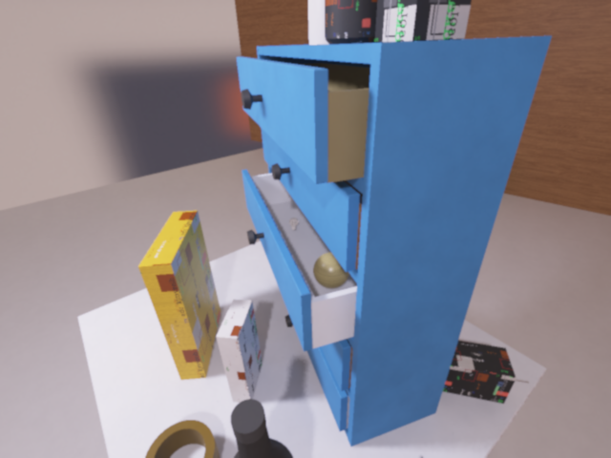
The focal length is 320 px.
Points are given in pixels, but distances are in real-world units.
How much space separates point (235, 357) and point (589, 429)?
69.73 inches

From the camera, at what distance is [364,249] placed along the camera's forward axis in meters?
0.329

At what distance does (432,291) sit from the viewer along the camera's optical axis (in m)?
0.395

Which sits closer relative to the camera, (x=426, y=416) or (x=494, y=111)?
(x=494, y=111)

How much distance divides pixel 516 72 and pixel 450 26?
0.278 ft

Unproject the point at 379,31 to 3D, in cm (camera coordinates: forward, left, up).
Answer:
(34.6, -8.1, 21.6)

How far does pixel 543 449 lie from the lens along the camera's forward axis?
1344mm

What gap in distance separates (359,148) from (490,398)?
56.0 centimetres

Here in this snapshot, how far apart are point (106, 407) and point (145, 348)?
135 mm

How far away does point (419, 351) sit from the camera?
1.484ft

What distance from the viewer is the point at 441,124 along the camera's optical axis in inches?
11.14

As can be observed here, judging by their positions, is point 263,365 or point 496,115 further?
point 263,365

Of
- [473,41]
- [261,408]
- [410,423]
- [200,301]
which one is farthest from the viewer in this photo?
[200,301]

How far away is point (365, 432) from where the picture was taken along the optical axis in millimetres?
518

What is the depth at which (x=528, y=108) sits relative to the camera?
0.305 m

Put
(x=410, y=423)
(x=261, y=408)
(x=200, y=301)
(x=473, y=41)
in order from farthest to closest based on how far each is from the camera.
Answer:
(x=200, y=301)
(x=410, y=423)
(x=261, y=408)
(x=473, y=41)

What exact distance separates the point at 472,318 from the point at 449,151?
202.1 centimetres

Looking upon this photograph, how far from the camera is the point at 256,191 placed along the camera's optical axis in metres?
0.614

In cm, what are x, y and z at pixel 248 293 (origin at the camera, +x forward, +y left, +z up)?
(86.1, 15.5, -17.6)

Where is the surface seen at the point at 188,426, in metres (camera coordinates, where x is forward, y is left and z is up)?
(0.516, 0.191, -0.323)

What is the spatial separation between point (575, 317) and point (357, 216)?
2.374 m

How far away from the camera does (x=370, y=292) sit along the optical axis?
1.179 ft

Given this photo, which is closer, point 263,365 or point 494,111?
point 494,111
